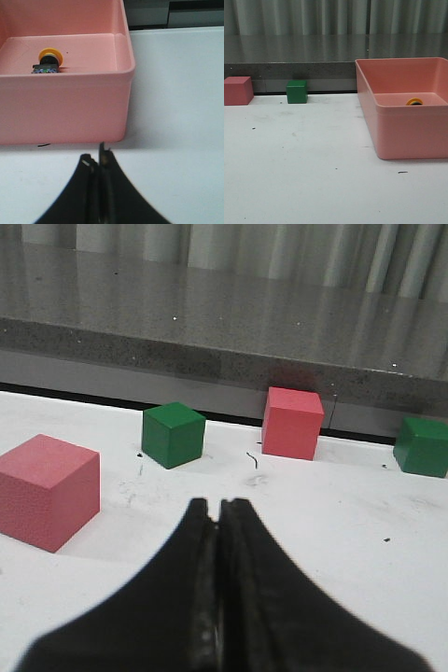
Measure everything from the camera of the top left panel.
### Along the approach axis only, how far from the fingertips to the pink bin at [28, 103] (inches)?
The pink bin at [28, 103]: 6.2 inches.

### Would the hand remain short of the button at [48, 62] following a 22 inches forward move along its axis?
no

### Sideways, where's the button at [48, 62] compared to the fingertips (inches)?
2.8 inches left to line up with the button at [48, 62].

### Relative to the gripper, is the pink bin at [28, 103] on the left?
yes

